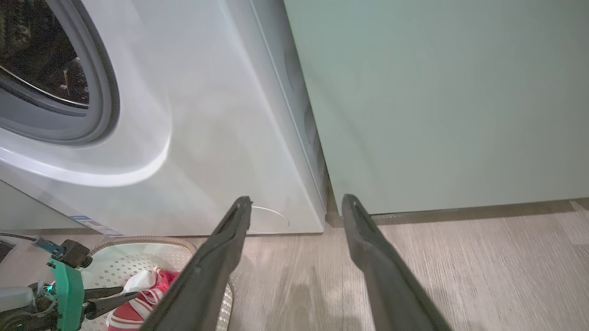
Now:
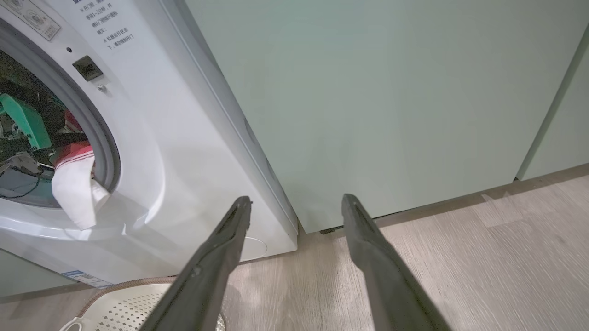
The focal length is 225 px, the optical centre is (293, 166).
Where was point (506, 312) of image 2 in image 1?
out of view
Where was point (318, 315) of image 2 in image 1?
[340, 312]
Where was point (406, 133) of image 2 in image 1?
[531, 95]
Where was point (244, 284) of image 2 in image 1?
[257, 259]
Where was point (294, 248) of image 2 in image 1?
[320, 229]
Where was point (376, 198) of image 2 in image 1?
[444, 187]
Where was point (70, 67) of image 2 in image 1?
out of view
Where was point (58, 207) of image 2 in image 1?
[55, 143]
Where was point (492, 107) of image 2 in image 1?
out of view
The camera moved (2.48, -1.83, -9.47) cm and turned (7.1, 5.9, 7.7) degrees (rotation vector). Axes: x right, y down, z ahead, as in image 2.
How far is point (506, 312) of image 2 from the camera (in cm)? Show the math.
Match in image 1: out of view, so can't triangulate
Estimated depth ≈ 34.9 cm
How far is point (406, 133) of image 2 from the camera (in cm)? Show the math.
Match in image 1: (531, 95)
Lens distortion: too large to triangulate
Estimated depth ≈ 31.0 cm
